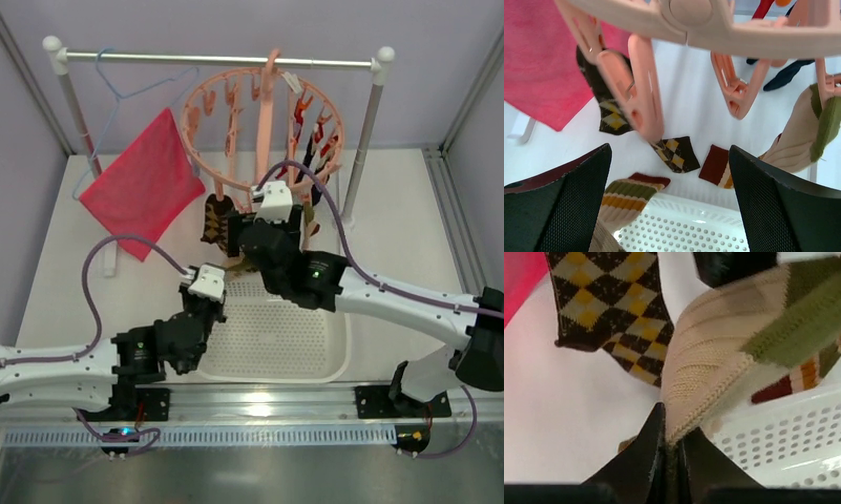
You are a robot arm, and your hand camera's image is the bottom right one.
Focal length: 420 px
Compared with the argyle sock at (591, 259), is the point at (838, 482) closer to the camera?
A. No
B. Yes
A
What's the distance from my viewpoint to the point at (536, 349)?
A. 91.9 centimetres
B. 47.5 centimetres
B
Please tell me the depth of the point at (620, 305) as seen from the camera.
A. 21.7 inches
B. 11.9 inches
B
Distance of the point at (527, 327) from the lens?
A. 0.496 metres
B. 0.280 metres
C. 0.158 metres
A
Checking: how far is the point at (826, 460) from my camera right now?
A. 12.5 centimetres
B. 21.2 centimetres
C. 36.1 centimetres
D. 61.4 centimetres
C
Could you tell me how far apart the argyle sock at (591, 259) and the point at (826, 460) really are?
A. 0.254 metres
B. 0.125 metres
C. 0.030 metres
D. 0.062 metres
A
